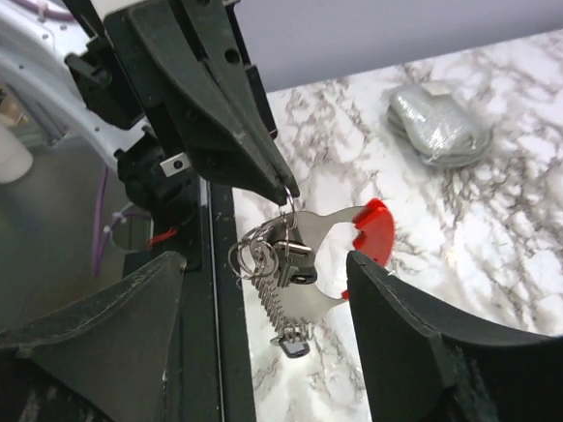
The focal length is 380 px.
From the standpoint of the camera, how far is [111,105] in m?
0.322

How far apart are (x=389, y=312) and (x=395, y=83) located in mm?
669

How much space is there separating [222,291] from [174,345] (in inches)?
3.36

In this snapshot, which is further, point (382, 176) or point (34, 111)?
point (34, 111)

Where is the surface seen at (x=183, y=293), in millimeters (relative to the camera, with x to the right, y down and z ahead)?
(-127, 107, 491)

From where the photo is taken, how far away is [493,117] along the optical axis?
59.9 cm

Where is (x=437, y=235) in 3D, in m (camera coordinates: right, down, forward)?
(0.201, 0.032, 0.490)

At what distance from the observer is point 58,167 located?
673mm

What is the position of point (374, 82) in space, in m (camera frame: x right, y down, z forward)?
(0.171, -0.234, 0.694)

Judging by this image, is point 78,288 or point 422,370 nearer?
point 422,370

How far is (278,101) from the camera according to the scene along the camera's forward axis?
0.702 m

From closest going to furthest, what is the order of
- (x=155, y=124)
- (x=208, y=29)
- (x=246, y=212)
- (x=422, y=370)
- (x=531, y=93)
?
1. (x=422, y=370)
2. (x=208, y=29)
3. (x=155, y=124)
4. (x=246, y=212)
5. (x=531, y=93)

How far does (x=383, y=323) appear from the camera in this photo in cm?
9.6

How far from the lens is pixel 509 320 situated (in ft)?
1.362

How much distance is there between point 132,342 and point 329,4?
68.2 centimetres

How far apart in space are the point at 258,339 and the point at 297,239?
11.21 inches

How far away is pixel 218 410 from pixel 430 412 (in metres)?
0.390

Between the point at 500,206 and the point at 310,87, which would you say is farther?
the point at 310,87

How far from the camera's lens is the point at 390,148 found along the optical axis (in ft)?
1.938

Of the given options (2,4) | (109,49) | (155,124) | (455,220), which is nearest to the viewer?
(155,124)

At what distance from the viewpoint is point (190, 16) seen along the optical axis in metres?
0.192

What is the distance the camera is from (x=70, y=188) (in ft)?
2.093

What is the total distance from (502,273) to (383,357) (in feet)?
1.391
